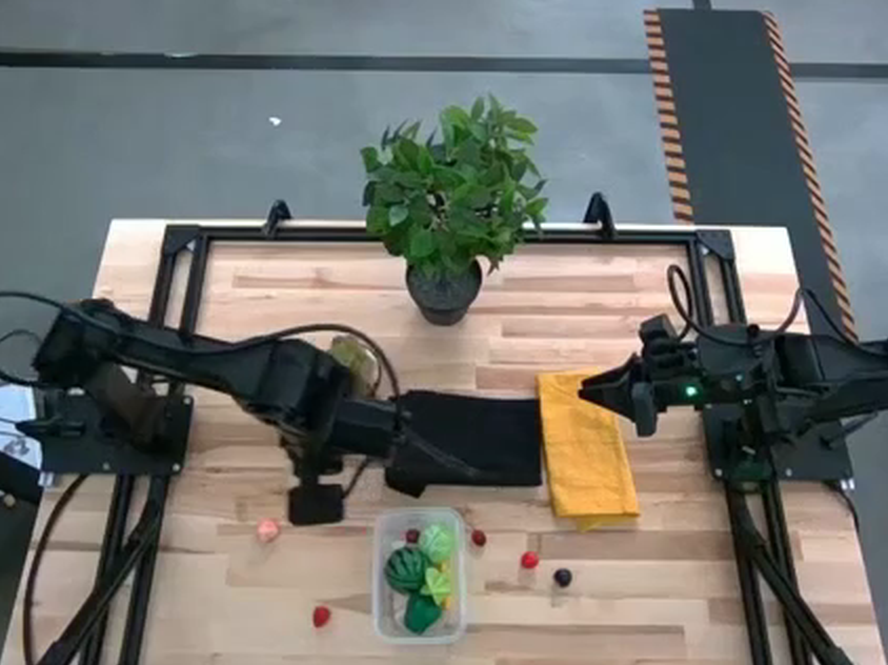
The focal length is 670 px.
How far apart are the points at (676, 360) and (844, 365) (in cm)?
17.6
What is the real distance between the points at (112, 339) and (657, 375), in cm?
58.7
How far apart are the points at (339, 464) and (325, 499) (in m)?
0.059
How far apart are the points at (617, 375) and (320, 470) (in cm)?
39.0
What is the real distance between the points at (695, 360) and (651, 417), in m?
0.103
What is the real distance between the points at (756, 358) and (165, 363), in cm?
58.2
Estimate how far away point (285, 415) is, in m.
0.604
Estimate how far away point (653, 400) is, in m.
0.739
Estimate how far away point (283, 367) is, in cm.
58.7
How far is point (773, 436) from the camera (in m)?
0.897
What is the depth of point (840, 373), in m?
0.733
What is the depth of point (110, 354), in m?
0.612
